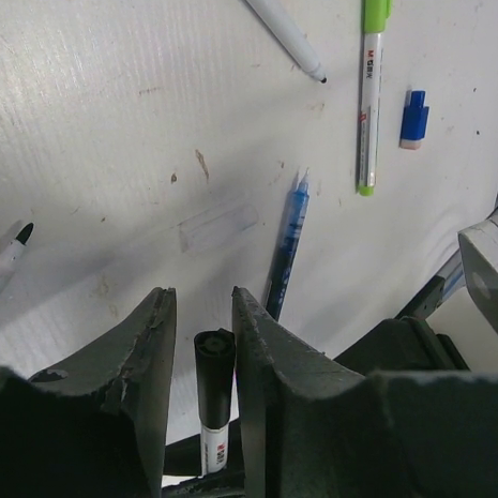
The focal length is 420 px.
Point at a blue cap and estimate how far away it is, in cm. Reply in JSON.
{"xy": [415, 117], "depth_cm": 29.3}
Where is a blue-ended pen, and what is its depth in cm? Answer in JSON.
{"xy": [280, 277], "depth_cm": 24.0}
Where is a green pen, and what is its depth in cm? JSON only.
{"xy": [372, 32], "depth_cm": 23.0}
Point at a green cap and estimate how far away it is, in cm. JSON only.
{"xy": [379, 2], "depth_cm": 22.2}
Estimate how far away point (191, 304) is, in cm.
20.5
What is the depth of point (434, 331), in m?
0.170
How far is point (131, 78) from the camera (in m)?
0.148
